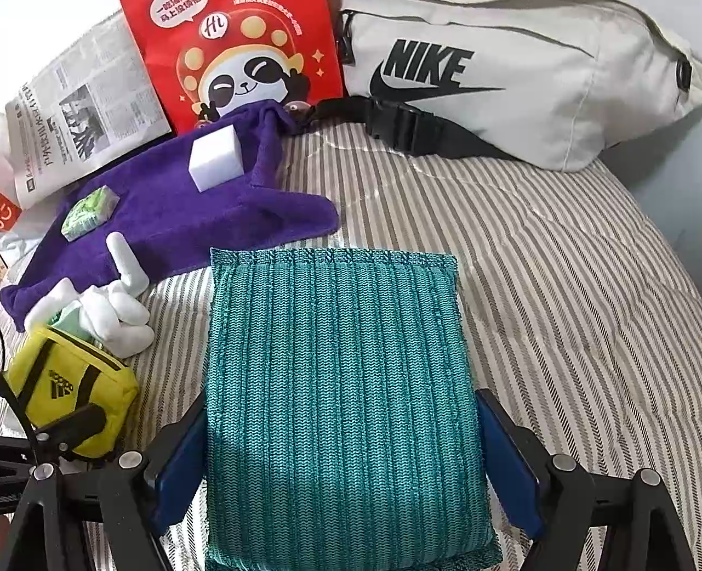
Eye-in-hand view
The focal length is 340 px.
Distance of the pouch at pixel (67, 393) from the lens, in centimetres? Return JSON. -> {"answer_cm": 14.6}
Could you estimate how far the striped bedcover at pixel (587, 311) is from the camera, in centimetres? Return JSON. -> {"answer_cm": 16.5}
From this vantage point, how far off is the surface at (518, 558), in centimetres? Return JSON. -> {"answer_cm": 9.7}
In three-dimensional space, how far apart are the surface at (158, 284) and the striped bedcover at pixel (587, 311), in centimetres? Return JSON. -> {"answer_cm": 30.8}
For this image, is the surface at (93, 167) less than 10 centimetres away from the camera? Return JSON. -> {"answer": false}
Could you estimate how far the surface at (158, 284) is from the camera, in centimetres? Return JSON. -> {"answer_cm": 24.3}
